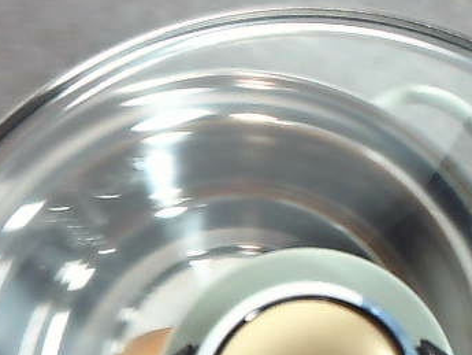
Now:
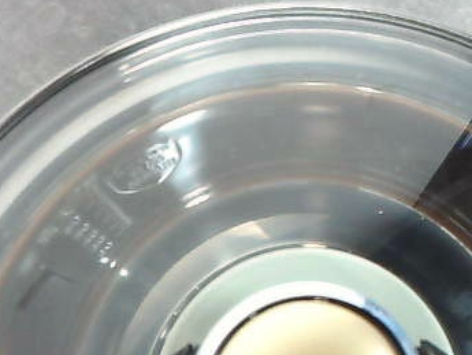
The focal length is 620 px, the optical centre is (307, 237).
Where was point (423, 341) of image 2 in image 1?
moved
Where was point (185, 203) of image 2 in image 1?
[148, 199]
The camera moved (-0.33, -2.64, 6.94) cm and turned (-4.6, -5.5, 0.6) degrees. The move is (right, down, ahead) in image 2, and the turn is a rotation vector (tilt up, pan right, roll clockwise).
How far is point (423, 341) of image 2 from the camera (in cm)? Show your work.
In image 1: it moved, so can't triangulate
Depth by eye ~ 14.7 cm
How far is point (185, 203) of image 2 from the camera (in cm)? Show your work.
In image 1: (148, 199)
Lens distortion: small
Corrected for the turn = (148, 199) rotated by (4.6, 5.5, -0.6) degrees = (208, 151)
Disparity in y = 151 - 203 = -52 px
Pixels from centre = 151 - 237 = -86 px
Depth = (focal length * move down - pixels from centre * move ahead) / disparity = (620 * (-2.64) - (-86) * 6.94) / (-52) = (-1636.8 - (-596.84)) / (-52) = -1039.96 / (-52) = 20.0 cm
